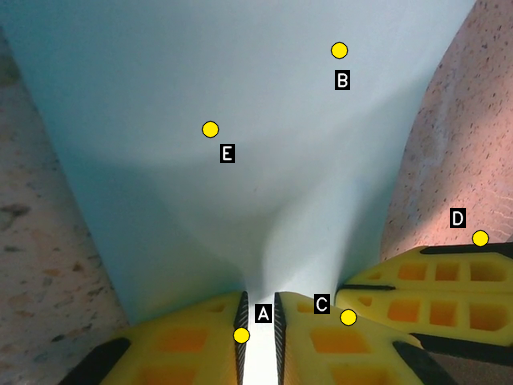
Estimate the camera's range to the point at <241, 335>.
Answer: 81 millimeters.
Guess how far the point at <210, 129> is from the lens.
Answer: 64 millimeters.
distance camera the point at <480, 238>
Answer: 252 millimeters.
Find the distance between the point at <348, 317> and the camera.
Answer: 72 millimeters.
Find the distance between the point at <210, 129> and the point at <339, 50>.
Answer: 39 millimeters.
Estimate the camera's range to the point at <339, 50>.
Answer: 77 millimeters.
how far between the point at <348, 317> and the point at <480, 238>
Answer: 241 millimeters.
